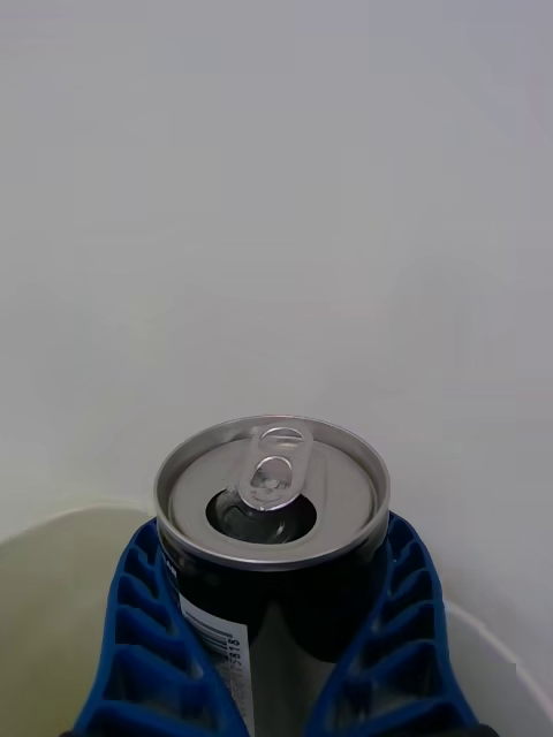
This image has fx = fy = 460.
- nearer to lens (the point at column 414, row 374 / the point at column 98, row 565): The point at column 414, row 374
- the point at column 105, row 303 depth estimate: 296 mm
- the point at column 414, row 374 / the point at column 422, row 242 distance: 71 mm
- the point at column 138, row 280 camera depth: 284 mm
- the point at column 422, row 242 range from camera: 230 mm
- the point at column 281, row 185 / the point at column 98, row 565 distance: 355 mm
- the point at column 331, row 311 camera distance: 256 mm
- camera-to-point at column 281, row 185 distance: 243 mm
